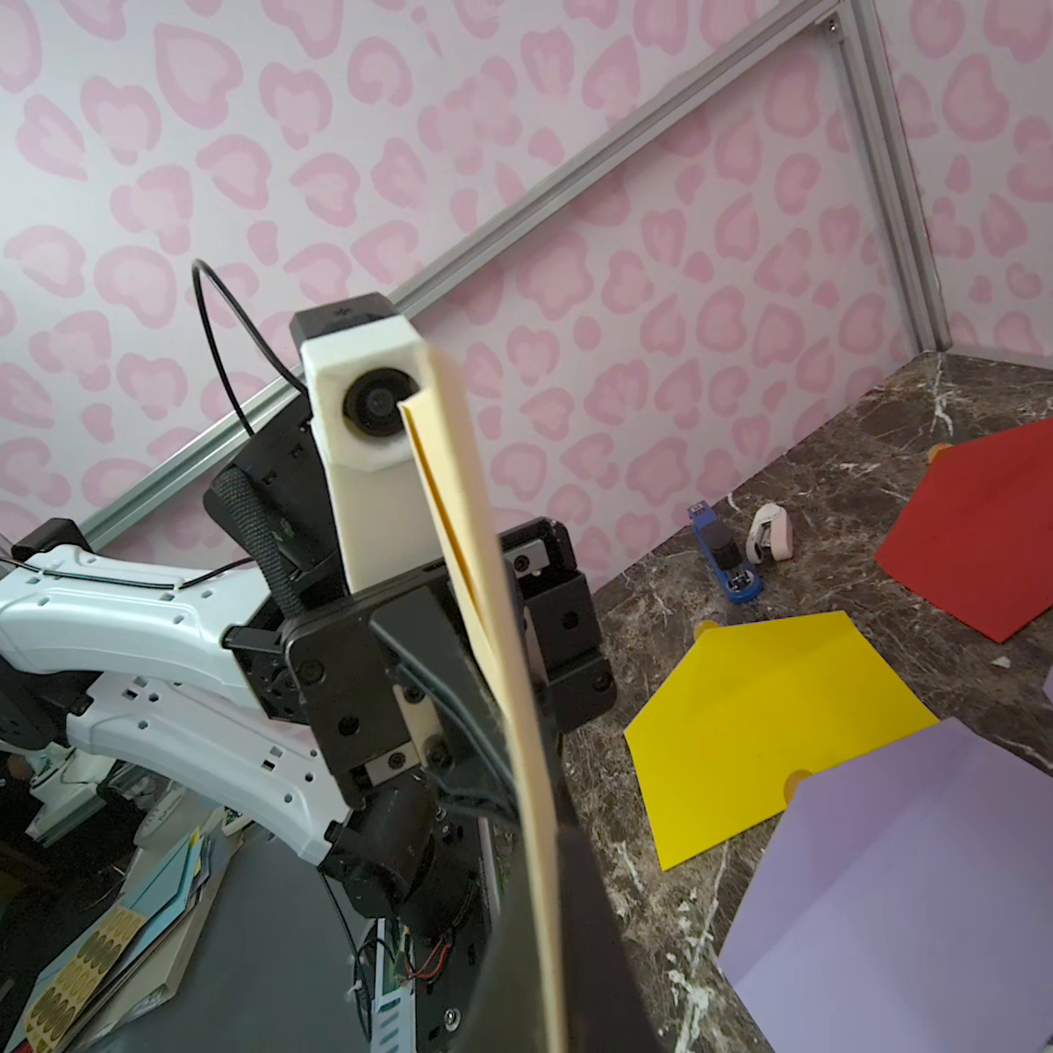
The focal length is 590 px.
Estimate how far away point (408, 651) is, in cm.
16.2
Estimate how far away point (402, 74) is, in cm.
56.4
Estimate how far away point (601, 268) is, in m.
0.667
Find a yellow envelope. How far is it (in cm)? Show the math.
Position in the image: (781, 696)
Endpoints: (638, 781), (871, 647)
Size in the image = √((871 - 638)² + (781 - 647)²) = 269 px
Real size ≈ 21.9 cm
Distance from the camera = focal length · real size / size in the image = 590 · 21.9 / 269 = 48.0 cm
